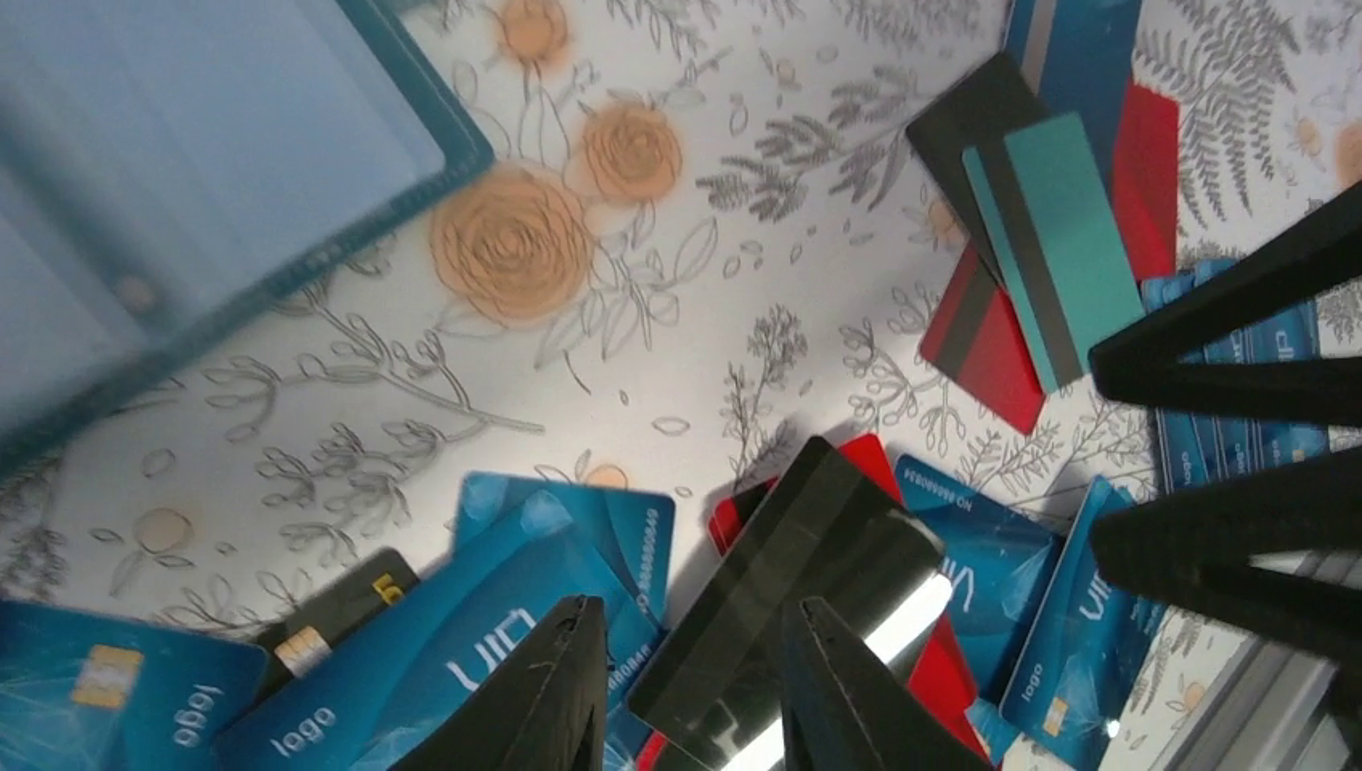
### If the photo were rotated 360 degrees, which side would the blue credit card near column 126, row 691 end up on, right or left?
left

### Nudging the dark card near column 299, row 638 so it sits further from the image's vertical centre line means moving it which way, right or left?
left

